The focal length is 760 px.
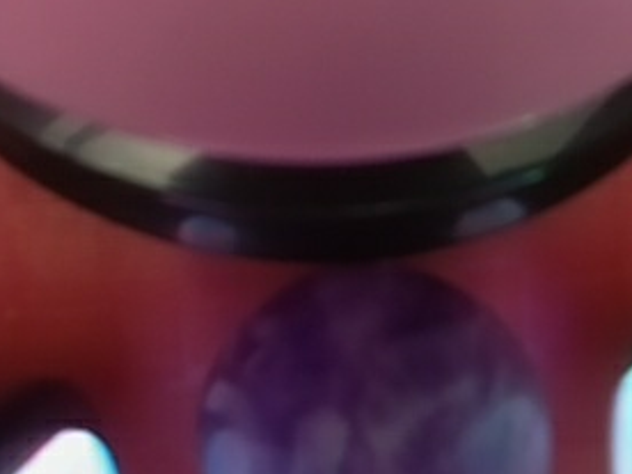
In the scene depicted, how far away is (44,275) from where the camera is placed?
0.08 m

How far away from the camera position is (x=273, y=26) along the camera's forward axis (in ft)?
0.13

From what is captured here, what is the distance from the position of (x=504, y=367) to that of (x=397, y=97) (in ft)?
0.09

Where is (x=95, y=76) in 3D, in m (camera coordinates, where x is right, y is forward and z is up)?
(-0.012, 0.041, 0.009)

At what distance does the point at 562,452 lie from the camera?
0.258 ft

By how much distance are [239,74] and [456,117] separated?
1.2cm

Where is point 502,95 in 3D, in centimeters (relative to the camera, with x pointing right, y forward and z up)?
(1.0, 4.1, 0.8)

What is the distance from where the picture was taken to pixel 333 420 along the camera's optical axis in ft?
0.18

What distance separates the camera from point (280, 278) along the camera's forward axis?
77 mm

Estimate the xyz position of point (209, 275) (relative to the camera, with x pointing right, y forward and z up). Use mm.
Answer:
(-11, 77, -4)

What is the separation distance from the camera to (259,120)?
4.2cm

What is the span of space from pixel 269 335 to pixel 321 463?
1.0 centimetres

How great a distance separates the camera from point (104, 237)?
7.8 cm

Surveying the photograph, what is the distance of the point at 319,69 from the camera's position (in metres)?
0.04

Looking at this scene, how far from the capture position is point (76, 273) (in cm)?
7.8
